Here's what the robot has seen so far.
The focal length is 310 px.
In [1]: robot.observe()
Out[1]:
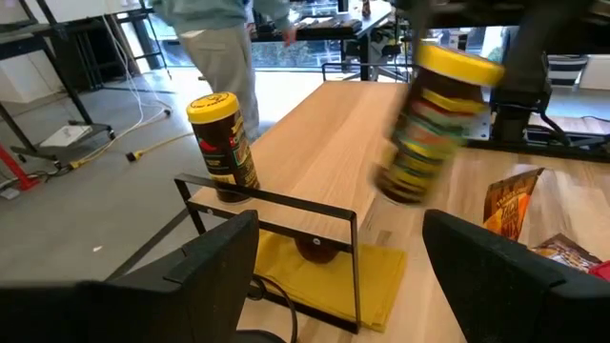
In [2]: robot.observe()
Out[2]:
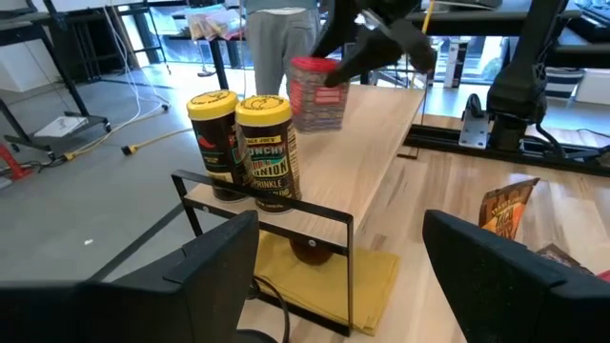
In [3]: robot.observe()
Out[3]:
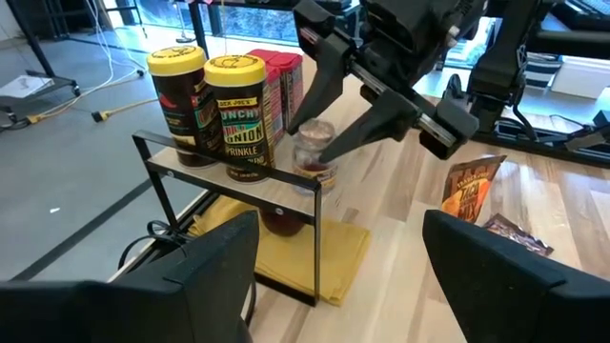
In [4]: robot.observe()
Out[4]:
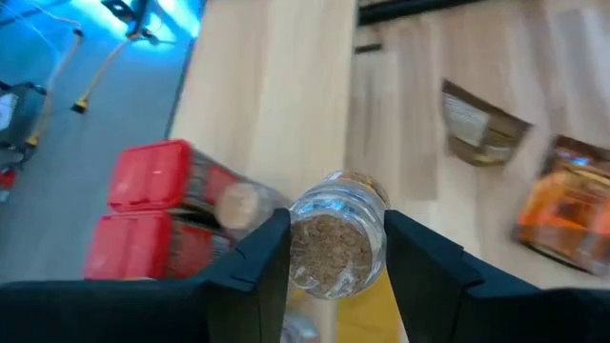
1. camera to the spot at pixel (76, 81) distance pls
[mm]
About 2378 millimetres.
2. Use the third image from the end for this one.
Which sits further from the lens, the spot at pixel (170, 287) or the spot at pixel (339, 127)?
The spot at pixel (339, 127).
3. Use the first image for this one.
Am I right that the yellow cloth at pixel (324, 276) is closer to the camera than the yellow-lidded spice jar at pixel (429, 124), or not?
Nope.
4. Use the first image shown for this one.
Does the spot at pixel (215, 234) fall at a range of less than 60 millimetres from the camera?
Nope.
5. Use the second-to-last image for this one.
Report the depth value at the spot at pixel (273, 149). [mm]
About 316 millimetres.
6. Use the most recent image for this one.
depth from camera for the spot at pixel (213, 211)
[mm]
About 224 millimetres.
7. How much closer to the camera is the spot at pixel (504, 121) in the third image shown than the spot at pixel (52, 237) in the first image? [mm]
1093 millimetres.
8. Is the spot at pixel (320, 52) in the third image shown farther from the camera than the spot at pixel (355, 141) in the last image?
Nope.
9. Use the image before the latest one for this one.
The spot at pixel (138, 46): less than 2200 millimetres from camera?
Nope.
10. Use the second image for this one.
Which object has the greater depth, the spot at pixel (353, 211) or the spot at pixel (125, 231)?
The spot at pixel (125, 231).
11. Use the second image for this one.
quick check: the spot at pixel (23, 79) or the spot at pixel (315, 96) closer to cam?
The spot at pixel (315, 96).
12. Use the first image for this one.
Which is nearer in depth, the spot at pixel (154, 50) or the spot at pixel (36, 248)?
The spot at pixel (36, 248).
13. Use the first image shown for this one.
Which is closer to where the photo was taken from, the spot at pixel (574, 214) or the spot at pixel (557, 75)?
The spot at pixel (574, 214).
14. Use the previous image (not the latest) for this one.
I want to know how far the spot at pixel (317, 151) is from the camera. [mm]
About 262 millimetres.
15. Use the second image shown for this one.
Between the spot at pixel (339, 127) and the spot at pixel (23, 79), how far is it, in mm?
About 4584 millimetres.
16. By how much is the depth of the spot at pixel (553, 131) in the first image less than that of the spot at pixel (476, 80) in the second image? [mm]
2510 millimetres.
